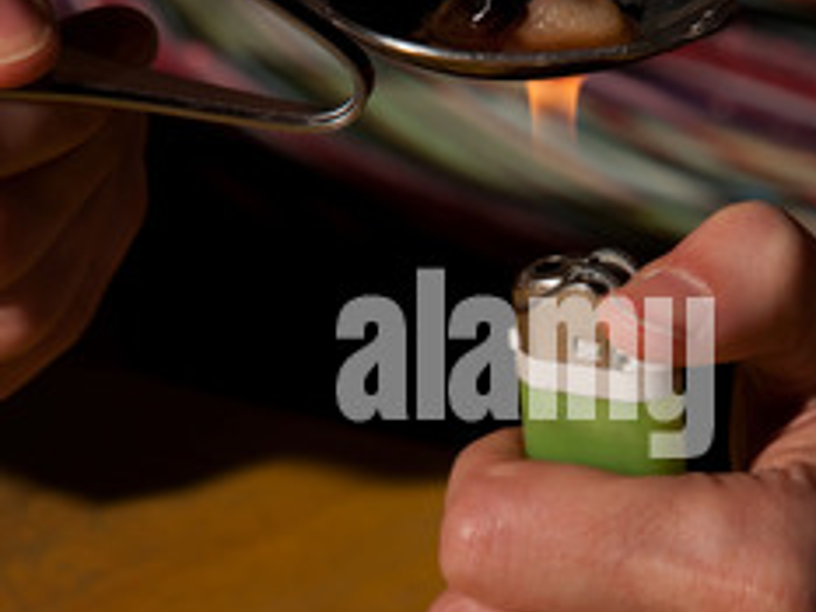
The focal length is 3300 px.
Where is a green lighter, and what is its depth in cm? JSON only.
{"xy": [590, 375], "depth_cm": 46.1}
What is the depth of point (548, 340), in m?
0.464
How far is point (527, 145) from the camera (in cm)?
61.6
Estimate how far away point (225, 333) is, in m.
0.685
